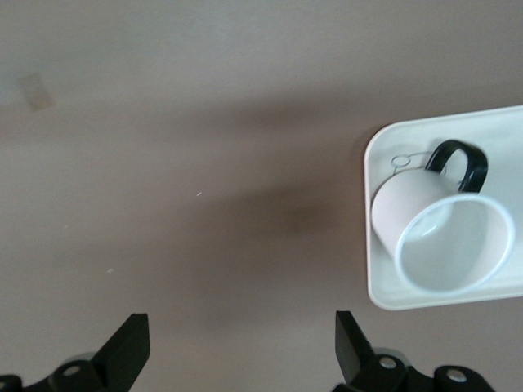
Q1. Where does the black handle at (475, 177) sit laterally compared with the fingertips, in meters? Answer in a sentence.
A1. To be in line with the black handle at (475, 177), the fingertips should slide 0.186 meters right.

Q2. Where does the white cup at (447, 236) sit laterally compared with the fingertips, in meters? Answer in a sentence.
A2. To be in line with the white cup at (447, 236), the fingertips should slide 0.212 meters right.

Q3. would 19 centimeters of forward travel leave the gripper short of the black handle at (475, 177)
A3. no

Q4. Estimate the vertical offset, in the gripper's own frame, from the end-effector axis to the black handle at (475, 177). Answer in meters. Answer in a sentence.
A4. The TCP, moving up or down in the tool frame to center on the black handle at (475, 177), needs to go 0.072 meters up.

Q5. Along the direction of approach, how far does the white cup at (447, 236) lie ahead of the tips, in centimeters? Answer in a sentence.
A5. Ignoring sideways offset, the white cup at (447, 236) is ahead of the fingertips along the gripper's axis by 18.4 centimeters.

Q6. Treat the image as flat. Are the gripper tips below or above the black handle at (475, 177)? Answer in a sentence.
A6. The gripper tips appear below the black handle at (475, 177) in the image.

